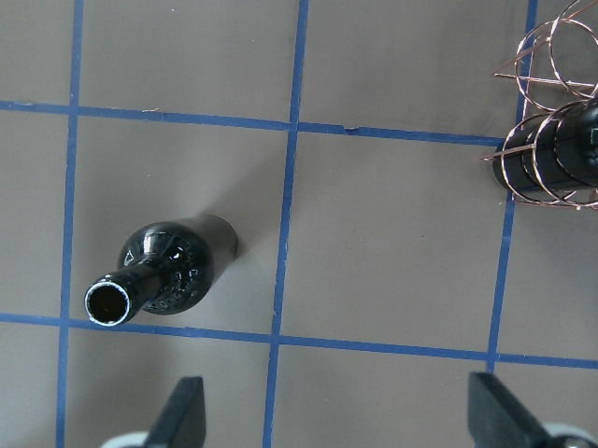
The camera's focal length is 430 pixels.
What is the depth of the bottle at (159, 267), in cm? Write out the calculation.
True span ~ 6.9 cm
Edges: (151, 224), (169, 313)
Apparent span = sqrt((169 - 151)**2 + (313 - 224)**2) = 91 px
Depth = focal length * true span / apparent span = 430 * 6.9 / 91 = 32.6 cm
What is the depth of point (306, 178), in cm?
47.5
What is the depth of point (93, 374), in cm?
49.5
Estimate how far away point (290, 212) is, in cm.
47.8
